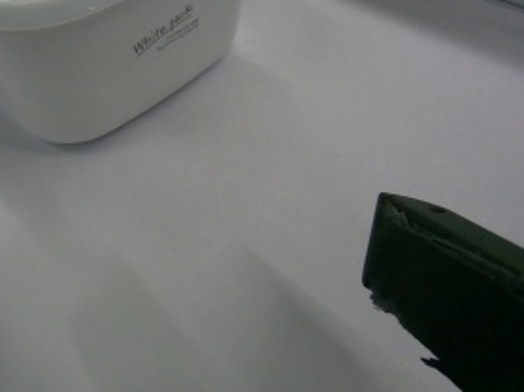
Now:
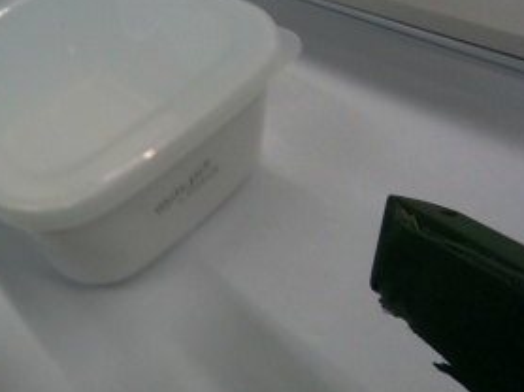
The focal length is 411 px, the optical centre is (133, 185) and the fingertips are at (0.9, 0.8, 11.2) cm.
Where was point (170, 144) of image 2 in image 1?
out of view
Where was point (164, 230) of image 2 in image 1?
[139, 85]
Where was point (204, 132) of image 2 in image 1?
out of view
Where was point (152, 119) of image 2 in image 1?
out of view
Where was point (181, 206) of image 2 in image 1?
[159, 56]
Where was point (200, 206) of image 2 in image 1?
[174, 74]
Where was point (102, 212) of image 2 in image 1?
[80, 21]
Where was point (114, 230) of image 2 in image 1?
[87, 60]
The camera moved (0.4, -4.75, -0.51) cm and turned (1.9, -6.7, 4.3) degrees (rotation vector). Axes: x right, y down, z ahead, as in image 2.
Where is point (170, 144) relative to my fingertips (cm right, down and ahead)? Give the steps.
In image 1: out of view, so can't triangulate
Depth by eye ≈ 11.9 cm
Right of the camera = (x - centre x) * depth / focal length = (170 - 133) * 11.9 / 411 = 1.1 cm
Down from the camera = (y - centre y) * depth / focal length = (144 - 185) * 11.9 / 411 = -1.2 cm
Offset = (right, down, depth) - fingertips = (1.1, -1.2, 11.9) - (0.9, 0.8, 11.2) = (0.2, -2.0, 0.7) cm
Between the fingers? maybe
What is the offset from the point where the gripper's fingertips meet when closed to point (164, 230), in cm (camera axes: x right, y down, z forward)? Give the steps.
In image 1: (139, 85)
Lens distortion: small
Corrected for the turn = (139, 85) rotated by (-1.9, 6.7, -4.3) degrees = (180, 97)
Parallax in y = 97 - 230 = -133 px
Pixels from centre = 97 - 185 = -88 px
Depth = (focal length * move down - pixels from centre * move ahead) / parallax = (411 * (-4.75) - (-88) * (-0.51)) / (-133) = (-1952.25 - 44.88) / (-133) = -1997.13 / (-133) = 15.0 cm
Right of the camera = (x - centre x) * depth / focal length = (164 - 133) * 15.0 / 411 = 1.1 cm
Down from the camera = (y - centre y) * depth / focal length = (230 - 185) * 15.0 / 411 = 1.6 cm
Offset = (right, down, depth) - fingertips = (1.1, 1.6, 15.0) - (0.9, 0.8, 11.2) = (0.2, 0.8, 3.8) cm
Between the fingers? no
